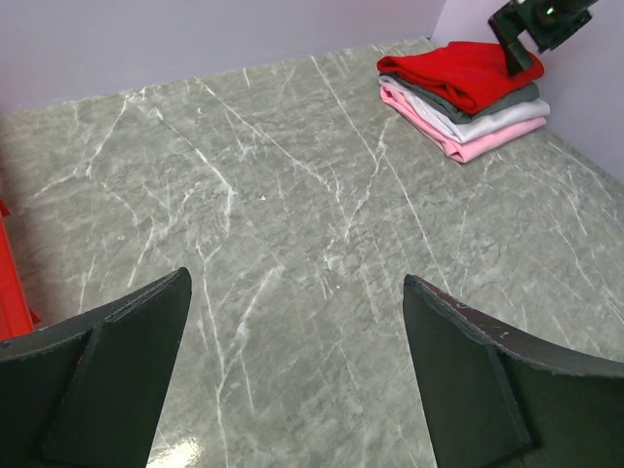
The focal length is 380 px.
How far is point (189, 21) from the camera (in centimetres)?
58.1

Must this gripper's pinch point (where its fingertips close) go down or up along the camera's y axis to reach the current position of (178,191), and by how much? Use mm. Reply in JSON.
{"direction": "up", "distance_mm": 76}

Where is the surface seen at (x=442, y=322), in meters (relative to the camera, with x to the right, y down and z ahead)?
(0.036, 0.024, 0.105)

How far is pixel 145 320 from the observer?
0.110m

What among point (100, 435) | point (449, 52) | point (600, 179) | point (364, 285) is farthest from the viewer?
point (449, 52)

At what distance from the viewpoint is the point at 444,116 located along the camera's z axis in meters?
0.628

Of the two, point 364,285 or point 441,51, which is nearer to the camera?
point 364,285

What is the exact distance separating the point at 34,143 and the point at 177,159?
7.23 inches

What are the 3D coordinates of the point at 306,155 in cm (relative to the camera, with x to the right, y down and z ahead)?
(-0.6, -12.2, 57.5)

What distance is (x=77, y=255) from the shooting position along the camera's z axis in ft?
1.359

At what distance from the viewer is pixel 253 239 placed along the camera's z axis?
46.8cm

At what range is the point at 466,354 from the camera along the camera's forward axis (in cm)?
8.8

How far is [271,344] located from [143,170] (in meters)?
0.291

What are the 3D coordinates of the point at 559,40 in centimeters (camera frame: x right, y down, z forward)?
(37.2, -29.4, 56.5)

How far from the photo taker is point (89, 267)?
16.10 inches

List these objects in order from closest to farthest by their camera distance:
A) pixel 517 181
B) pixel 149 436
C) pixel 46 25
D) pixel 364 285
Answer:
pixel 149 436
pixel 364 285
pixel 46 25
pixel 517 181

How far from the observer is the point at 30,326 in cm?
29.1

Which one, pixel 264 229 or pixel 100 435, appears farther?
pixel 264 229

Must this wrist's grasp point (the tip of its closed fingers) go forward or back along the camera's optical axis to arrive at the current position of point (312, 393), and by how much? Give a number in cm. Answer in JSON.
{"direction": "forward", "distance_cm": 22.2}

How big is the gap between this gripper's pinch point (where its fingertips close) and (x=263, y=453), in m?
0.256

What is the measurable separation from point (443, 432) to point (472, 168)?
0.595 metres

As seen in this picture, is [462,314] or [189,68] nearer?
[462,314]

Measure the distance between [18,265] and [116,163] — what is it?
174 mm

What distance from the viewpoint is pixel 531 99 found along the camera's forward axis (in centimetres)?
71.0

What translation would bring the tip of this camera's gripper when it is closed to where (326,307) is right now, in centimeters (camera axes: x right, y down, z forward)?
(2.3, 6.2, 28.1)

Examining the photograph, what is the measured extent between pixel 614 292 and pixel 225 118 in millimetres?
613

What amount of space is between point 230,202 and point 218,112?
186mm
